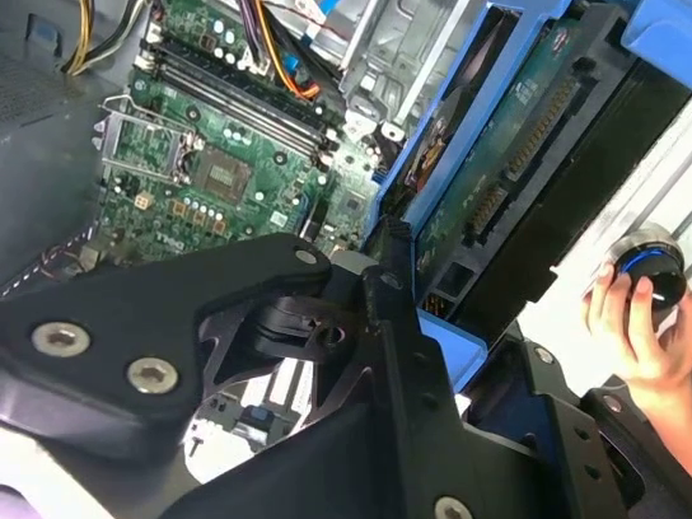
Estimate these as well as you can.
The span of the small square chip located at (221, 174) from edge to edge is 4 centimetres.
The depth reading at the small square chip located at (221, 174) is 43 centimetres.
